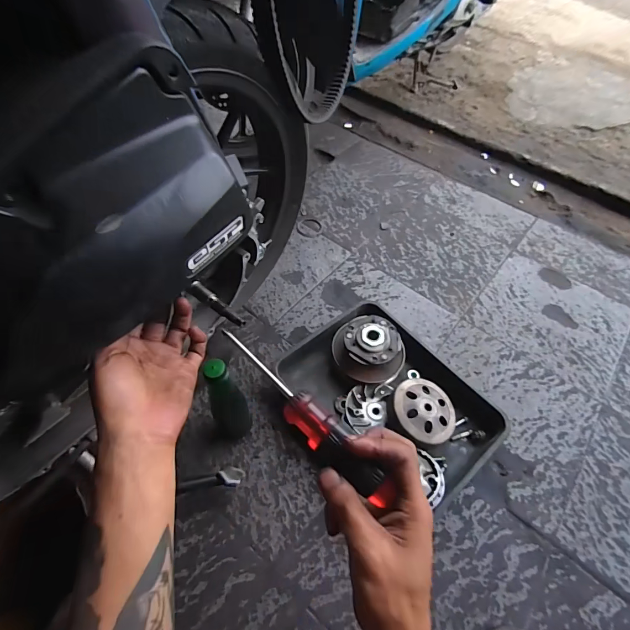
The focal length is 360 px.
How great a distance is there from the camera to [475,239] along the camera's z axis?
0.943m

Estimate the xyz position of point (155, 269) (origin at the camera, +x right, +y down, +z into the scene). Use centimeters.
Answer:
(-11.0, -3.1, 24.7)

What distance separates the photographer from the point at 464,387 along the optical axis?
66.5 cm

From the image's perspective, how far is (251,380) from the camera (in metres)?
0.685

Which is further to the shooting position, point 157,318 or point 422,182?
point 422,182

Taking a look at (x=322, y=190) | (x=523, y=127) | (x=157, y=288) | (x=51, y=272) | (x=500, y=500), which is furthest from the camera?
(x=523, y=127)

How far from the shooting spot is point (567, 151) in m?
1.236

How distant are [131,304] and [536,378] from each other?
743mm

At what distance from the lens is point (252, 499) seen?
0.571m

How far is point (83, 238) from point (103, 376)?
10.3cm

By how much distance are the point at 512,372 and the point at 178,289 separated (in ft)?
2.226

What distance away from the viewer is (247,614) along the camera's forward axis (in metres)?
0.490

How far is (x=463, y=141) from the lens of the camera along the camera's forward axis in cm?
129.6

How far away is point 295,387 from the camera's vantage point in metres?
0.688

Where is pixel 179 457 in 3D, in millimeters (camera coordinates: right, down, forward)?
(-224, 236, 597)

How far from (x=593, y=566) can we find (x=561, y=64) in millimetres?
2053

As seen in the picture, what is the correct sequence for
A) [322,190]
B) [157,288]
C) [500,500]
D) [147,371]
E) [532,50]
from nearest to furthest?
[157,288] → [147,371] → [500,500] → [322,190] → [532,50]

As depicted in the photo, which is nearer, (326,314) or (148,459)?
(148,459)

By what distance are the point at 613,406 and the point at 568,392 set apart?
3.12 inches

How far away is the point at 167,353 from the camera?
32.4 centimetres

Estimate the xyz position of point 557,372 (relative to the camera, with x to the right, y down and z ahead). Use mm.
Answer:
(481, 115, 729)

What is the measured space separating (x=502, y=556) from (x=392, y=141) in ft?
3.937

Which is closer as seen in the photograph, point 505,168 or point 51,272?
point 51,272
